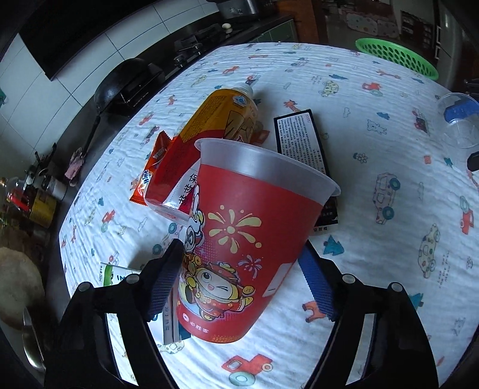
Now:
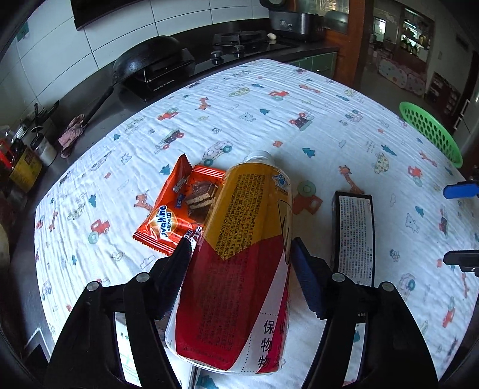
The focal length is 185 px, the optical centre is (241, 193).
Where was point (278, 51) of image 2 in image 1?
[234, 36]
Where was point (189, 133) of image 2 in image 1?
[163, 124]
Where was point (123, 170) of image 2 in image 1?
[120, 170]
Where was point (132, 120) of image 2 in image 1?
[120, 134]
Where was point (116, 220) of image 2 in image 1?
[118, 206]
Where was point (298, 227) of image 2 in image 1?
hidden
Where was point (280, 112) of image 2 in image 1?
[231, 82]
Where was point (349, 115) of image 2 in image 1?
[295, 63]
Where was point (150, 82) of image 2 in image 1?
[129, 101]
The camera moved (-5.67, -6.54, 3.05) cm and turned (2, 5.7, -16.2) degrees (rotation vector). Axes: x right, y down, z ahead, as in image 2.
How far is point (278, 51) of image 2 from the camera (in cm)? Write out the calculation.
Same point in image 1: (234, 36)
Lens distortion: too large to triangulate
Depth by eye ≈ 58.2 cm
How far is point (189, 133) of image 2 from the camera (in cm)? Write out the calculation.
Same point in image 1: (163, 124)
Lens distortion: too large to triangulate
Depth by eye ≈ 27.1 cm
